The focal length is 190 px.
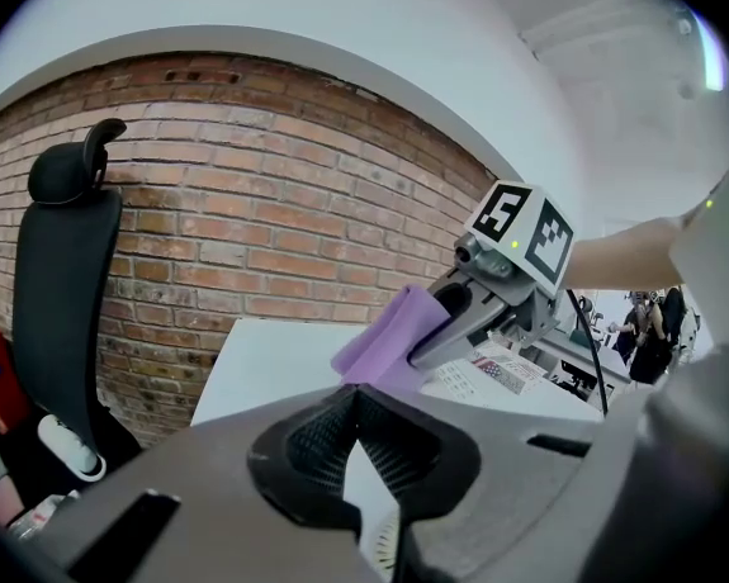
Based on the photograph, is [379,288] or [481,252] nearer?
[481,252]

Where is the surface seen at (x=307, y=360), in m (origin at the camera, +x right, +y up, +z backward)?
(-0.110, -0.136, -0.351)

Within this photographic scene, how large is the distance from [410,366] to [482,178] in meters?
0.88

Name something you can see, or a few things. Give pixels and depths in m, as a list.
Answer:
- white desk phone (459, 379): 0.309 m
- cloth (389, 339): 0.164 m

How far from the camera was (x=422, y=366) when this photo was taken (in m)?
0.18

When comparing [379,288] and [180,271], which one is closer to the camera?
[180,271]

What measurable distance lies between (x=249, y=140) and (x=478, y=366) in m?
0.83

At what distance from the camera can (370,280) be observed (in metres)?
0.57

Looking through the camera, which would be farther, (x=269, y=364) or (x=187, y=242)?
(x=187, y=242)

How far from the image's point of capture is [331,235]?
49.2 cm

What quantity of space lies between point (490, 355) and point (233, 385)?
23.02 inches

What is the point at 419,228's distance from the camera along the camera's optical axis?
0.60 metres

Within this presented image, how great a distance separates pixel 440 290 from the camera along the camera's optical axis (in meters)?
0.21

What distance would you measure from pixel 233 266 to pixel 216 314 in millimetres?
137

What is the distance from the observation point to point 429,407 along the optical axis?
0.07m

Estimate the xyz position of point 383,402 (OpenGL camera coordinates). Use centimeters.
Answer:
(0.9, -5.2, -8.3)

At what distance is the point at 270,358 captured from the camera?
0.33 meters

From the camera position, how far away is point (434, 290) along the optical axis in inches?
8.56
